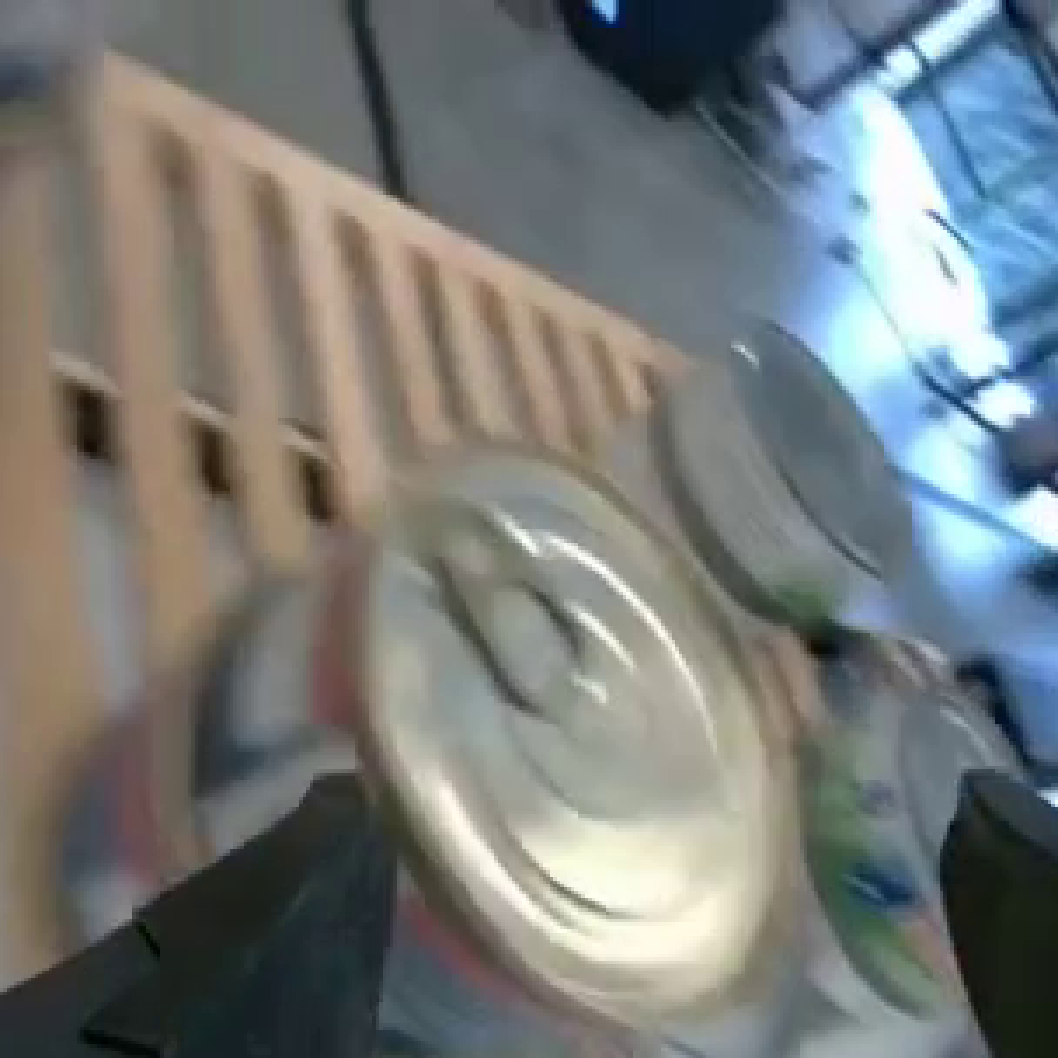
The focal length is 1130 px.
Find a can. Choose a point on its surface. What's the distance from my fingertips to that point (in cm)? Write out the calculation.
Where the fingertips would meet: pixel (665, 835), depth ≈ 11.0 cm
Can: pixel (753, 457), depth ≈ 29.7 cm
Forward = object depth - fingertip depth = 29.7 - 11.0 = 18.7 cm
Right of the fingertips ≈ 4.1 cm
Down from the fingertips ≈ -6.6 cm
Distance = sqrt(forward^2 + right^2 + down^2) = sqrt(18.7^2 + 4.1^2 + (-6.6)^2) = 20.2 cm
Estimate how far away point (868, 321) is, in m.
4.056
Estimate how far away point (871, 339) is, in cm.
394.9
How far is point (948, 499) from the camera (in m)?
3.652
